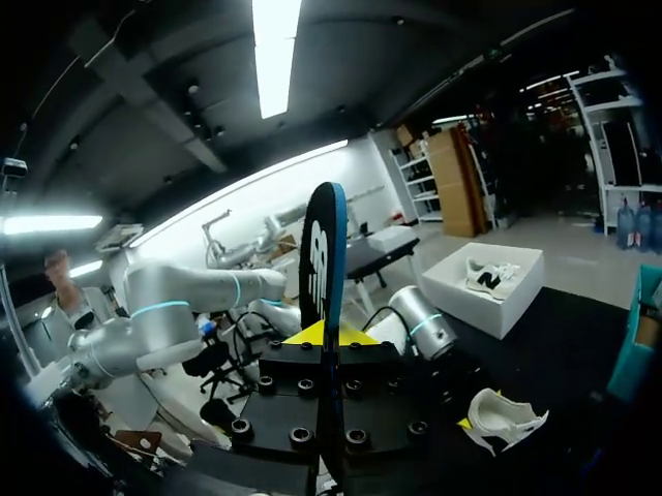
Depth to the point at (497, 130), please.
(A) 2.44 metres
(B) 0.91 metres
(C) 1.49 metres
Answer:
A
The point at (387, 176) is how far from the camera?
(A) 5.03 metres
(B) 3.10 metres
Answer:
A
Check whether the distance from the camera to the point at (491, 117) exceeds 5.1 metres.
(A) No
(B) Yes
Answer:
A
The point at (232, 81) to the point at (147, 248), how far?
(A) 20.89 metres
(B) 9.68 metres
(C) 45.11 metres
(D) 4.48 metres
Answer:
D
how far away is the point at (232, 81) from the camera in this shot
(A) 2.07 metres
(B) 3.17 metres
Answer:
A
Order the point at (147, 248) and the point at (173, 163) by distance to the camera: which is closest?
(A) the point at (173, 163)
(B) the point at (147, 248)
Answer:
A
